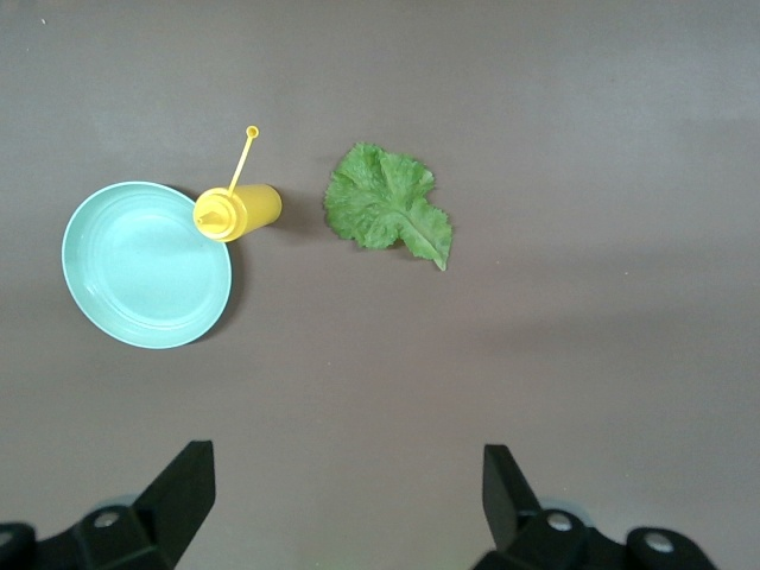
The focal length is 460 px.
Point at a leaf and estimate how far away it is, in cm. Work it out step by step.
Position in the image: (378, 207)
Edge pixels: (329, 184), (447, 218)
Apparent size = √((447 - 329)² + (218 - 184)²) = 123 px
Physical size ≈ 14.1 cm
Distance from the camera = focal length · physical size / apparent size = 460 · 14.1 / 123 = 52.7 cm
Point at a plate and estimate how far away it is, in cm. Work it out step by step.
Position in the image: (146, 276)
Edge pixels: (92, 195), (198, 338)
Apparent size = √((198 - 92)² + (338 - 195)²) = 178 px
Physical size ≈ 20.1 cm
Distance from the camera = focal length · physical size / apparent size = 460 · 20.1 / 178 = 51.9 cm
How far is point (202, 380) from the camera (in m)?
0.593
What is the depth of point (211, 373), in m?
0.590
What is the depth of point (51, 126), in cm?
52.3
